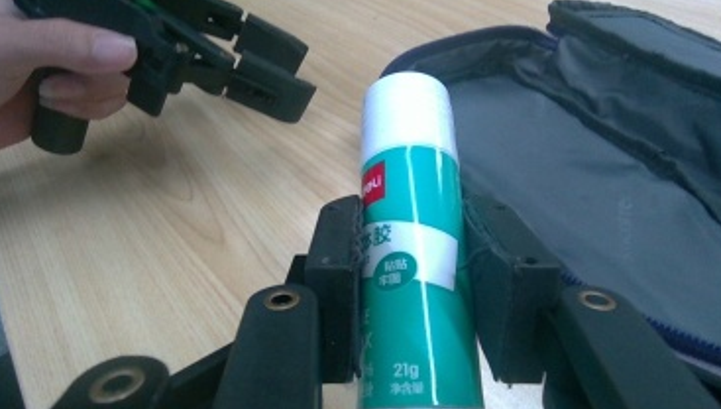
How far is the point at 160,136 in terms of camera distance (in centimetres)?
28.2

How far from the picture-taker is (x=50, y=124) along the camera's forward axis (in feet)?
0.740

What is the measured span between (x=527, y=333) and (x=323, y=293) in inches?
1.42

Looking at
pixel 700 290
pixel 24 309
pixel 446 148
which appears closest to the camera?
pixel 446 148

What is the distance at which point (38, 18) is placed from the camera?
17.9 centimetres

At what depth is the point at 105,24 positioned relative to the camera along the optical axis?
0.177m

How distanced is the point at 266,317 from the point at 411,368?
0.089 feet

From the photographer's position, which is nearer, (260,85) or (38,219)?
(260,85)

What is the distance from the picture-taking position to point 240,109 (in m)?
0.292

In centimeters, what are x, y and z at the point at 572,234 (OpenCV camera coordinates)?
(9.5, 1.4, 18.7)

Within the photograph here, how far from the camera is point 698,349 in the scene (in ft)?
0.475

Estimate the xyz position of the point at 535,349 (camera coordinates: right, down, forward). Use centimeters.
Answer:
(3.1, 2.6, 7.4)

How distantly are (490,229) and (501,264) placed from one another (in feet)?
0.038

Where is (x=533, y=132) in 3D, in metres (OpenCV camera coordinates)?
(0.096, -0.040, 0.233)

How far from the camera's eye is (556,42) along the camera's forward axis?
25.7 cm

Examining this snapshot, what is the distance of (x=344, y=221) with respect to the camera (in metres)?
0.088

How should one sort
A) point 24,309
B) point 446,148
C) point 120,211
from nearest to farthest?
point 446,148 → point 24,309 → point 120,211

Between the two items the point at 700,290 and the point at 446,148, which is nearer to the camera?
the point at 446,148

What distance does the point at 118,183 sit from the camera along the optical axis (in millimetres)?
255

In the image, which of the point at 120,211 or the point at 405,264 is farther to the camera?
the point at 120,211

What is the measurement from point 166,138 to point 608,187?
0.854 feet

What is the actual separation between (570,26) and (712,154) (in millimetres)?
109

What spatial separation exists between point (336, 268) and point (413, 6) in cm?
34.7
